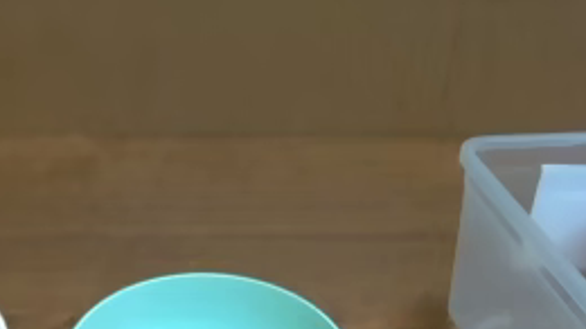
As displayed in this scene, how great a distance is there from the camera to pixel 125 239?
45.8cm

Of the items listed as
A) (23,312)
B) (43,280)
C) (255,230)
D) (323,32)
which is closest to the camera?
(23,312)

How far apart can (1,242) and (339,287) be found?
0.696ft

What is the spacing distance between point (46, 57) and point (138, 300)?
0.987ft

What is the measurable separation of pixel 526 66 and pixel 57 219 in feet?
1.293

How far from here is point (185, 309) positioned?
344 mm

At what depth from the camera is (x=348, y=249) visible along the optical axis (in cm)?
47.5

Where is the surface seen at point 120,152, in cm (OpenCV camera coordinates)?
(-13.9, -1.0, 57.8)

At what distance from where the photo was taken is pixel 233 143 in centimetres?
60.9

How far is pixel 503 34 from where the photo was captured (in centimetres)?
62.0

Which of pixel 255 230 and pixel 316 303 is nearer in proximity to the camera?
pixel 316 303

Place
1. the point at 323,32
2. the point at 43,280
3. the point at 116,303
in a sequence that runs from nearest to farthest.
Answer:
the point at 116,303 < the point at 43,280 < the point at 323,32

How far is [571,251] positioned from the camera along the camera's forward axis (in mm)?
420

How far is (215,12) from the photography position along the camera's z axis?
0.572 meters

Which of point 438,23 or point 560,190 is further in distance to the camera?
point 438,23

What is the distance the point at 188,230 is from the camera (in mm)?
474

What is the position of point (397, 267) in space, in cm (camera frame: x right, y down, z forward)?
(6.2, 6.4, 46.0)

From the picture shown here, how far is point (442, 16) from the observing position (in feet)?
1.983

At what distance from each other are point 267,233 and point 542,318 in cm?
21.1

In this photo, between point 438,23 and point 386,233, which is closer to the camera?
point 386,233

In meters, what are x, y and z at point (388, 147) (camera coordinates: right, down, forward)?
(0.075, -0.012, 0.623)

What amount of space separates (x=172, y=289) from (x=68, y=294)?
0.093 metres

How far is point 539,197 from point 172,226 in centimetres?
22.0
